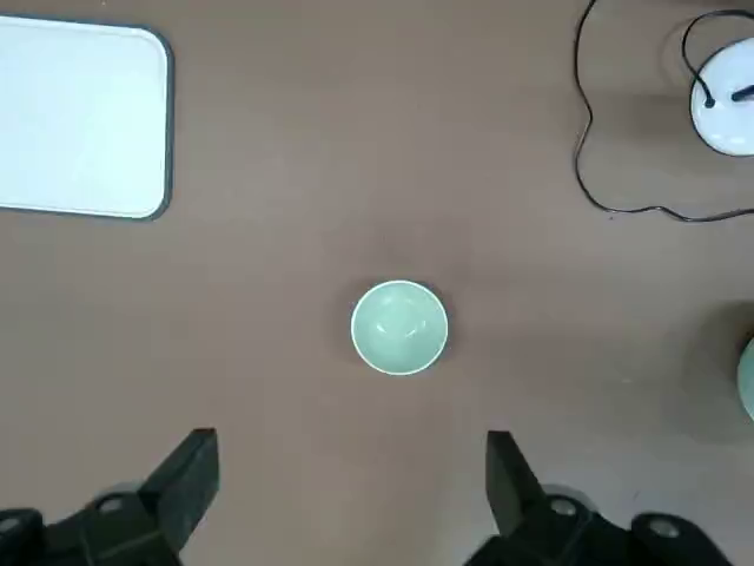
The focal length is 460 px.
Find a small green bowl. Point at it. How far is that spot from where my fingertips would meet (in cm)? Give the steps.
Where the fingertips would meet: pixel (354, 438), depth ~ 15.6 cm
Small green bowl: pixel (399, 327), depth ~ 61.8 cm
Ahead = object depth - fingertip depth = 61.8 - 15.6 = 46.2 cm
Right of the fingertips ~ 3.6 cm
Down from the fingertips ~ 0.0 cm
Distance = sqrt(ahead**2 + right**2 + down**2) = sqrt(46.2**2 + 3.6**2 + 0.0**2) = 46.3 cm
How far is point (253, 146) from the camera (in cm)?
60.1
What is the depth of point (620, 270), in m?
0.609
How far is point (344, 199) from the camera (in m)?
0.607
